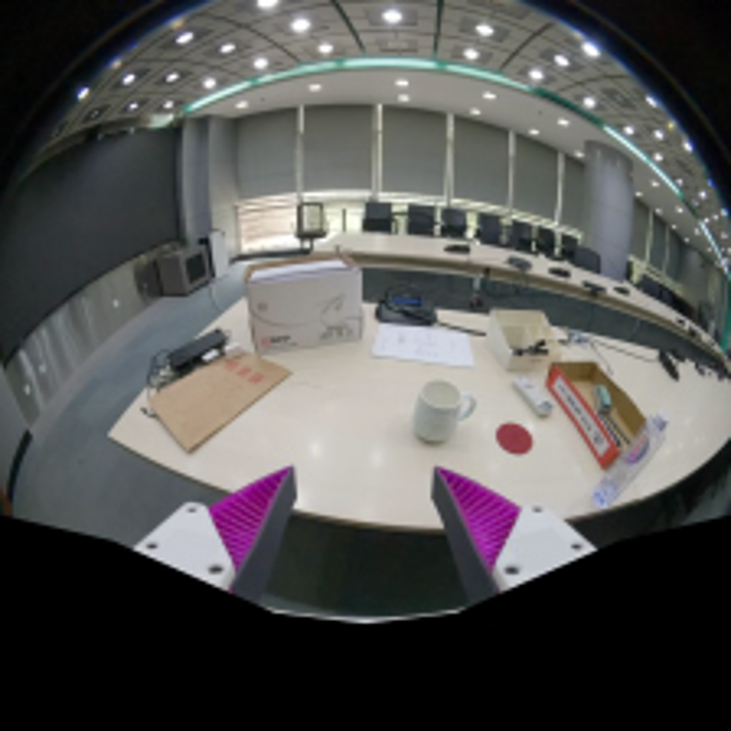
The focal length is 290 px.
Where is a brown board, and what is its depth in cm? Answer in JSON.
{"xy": [217, 396], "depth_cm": 62.8}
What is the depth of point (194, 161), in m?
2.88
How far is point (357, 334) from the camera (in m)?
0.85
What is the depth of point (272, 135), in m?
3.70
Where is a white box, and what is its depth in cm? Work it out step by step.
Location: (305, 305)
Opposite edges: (248, 312), (361, 298)
Span in pixels = √((361 − 248)² + (312 − 298)²) = 114 px
Physical span ≈ 31.3 cm
Distance from the camera = focal length × physical span / span in pixels = 290 × 31.3 / 114 = 79.6 cm
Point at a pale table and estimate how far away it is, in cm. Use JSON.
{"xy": [327, 419], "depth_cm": 59.4}
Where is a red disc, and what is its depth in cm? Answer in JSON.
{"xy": [517, 435], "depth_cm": 54.8}
